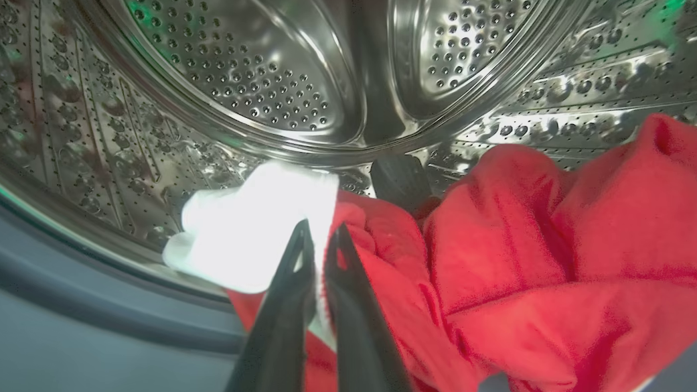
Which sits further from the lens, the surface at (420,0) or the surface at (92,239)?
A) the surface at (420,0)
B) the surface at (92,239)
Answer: A) the surface at (420,0)
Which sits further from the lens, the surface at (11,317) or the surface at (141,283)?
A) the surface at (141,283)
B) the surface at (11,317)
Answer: A) the surface at (141,283)
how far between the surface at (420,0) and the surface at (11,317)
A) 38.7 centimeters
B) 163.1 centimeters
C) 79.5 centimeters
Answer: A) 38.7 centimeters
